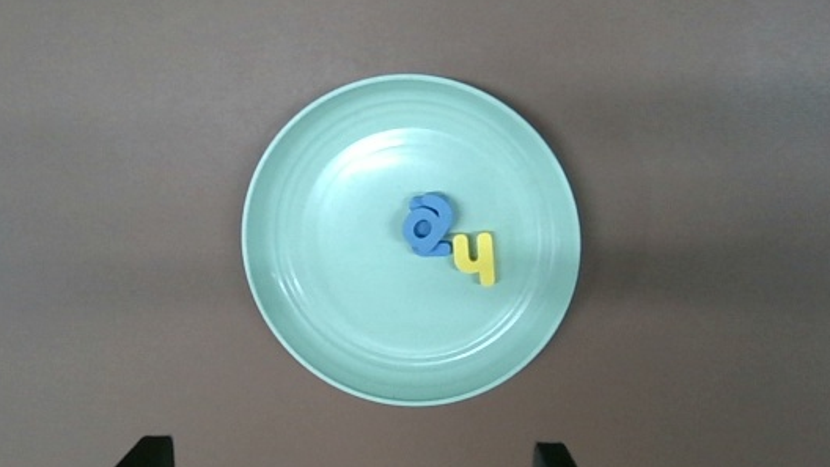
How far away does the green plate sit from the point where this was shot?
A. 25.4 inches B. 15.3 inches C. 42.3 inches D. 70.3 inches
B. 15.3 inches
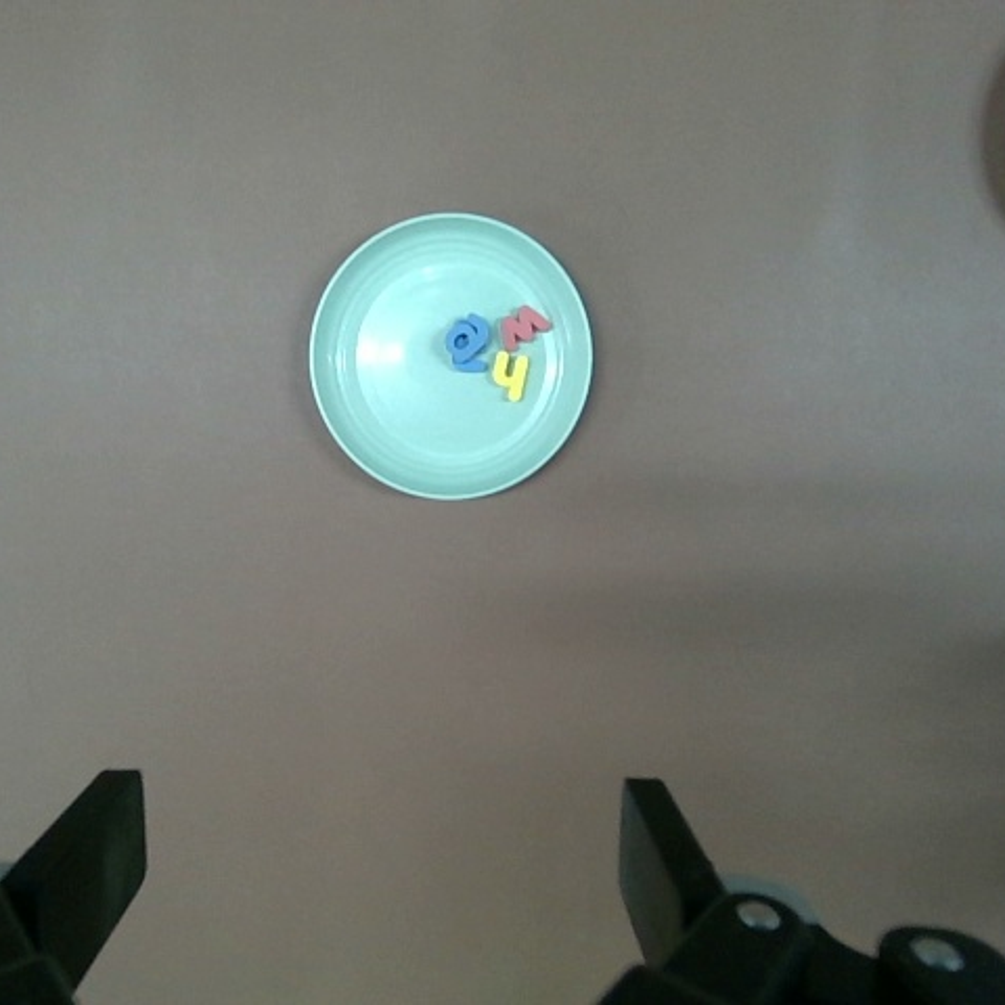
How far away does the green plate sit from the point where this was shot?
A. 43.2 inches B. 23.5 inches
B. 23.5 inches
